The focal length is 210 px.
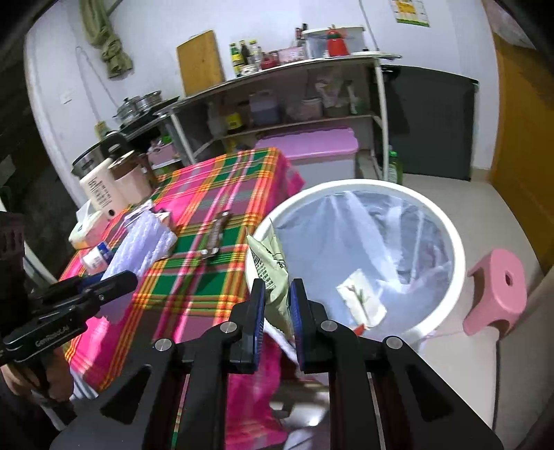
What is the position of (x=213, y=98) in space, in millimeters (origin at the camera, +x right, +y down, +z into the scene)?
(-371, -809, 1056)

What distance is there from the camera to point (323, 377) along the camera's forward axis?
0.595 ft

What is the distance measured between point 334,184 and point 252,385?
278mm

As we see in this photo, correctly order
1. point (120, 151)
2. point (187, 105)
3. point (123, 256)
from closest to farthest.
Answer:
point (123, 256) → point (120, 151) → point (187, 105)

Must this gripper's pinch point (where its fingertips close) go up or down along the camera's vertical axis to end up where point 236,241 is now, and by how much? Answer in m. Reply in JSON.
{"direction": "up", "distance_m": 0.026}

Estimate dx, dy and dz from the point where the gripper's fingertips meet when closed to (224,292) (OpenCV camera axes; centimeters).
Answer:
(-5.4, 2.6, 8.5)

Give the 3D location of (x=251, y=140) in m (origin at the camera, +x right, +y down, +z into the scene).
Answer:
(-0.156, -0.598, 1.286)

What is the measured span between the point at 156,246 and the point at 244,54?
1.297m

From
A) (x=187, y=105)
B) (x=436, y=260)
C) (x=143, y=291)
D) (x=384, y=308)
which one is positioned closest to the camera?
(x=436, y=260)

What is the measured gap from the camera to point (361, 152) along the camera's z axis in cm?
124.2

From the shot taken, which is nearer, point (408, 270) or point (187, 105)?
point (408, 270)

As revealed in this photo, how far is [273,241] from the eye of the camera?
14.3cm

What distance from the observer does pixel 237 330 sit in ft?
0.245

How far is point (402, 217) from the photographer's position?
0.260 m

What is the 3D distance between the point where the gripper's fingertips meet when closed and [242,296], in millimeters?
96

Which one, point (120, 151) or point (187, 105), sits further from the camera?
point (187, 105)

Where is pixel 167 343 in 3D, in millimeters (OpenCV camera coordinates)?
(-40, 41, 65)

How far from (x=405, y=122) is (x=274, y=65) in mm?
767

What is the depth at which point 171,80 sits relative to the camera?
3.574ft

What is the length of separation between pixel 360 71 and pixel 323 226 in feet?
3.691

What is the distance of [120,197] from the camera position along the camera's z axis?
0.483 meters

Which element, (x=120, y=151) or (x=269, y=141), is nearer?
(x=120, y=151)

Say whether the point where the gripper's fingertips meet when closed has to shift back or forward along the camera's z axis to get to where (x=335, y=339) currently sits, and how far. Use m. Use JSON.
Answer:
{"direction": "back", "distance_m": 0.059}

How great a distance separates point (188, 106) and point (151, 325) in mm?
1226

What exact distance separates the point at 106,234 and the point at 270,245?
20.30 inches

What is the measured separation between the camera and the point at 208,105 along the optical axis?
1.084 m

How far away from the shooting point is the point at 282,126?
107.9cm
